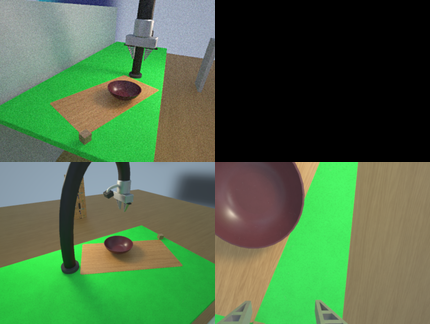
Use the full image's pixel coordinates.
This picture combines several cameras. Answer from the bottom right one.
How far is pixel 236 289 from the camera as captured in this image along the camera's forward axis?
13.68 inches

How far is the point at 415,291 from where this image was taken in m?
1.585

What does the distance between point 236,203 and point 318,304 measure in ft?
0.848

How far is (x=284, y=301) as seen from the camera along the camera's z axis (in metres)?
0.388

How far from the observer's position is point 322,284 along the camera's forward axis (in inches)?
15.29

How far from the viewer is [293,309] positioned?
1.322 feet

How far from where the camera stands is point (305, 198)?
303 millimetres

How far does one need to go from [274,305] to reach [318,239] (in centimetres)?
20.7

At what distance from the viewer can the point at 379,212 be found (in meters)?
1.216

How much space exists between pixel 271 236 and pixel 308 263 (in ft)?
0.379

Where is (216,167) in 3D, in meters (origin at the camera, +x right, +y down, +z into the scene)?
(-0.170, -0.120, 0.231)

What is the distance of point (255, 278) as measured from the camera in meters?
0.347

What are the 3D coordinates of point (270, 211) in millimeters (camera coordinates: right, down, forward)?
(-102, -60, 293)
